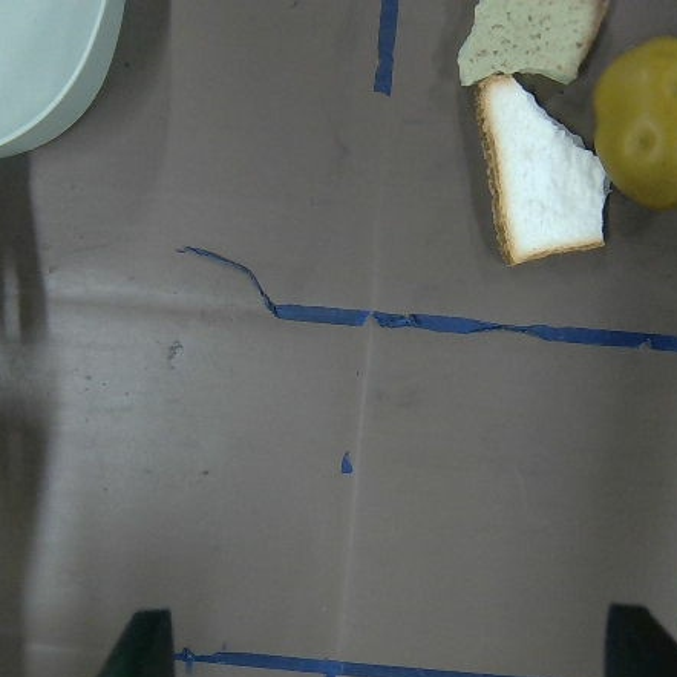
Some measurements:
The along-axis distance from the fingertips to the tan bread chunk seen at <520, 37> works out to 10.8 inches.
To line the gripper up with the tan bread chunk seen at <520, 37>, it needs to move 3.7 inches to the right.
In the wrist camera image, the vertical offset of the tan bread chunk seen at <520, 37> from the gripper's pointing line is 8.6 inches up.
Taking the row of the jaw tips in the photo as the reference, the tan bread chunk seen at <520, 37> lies above it.
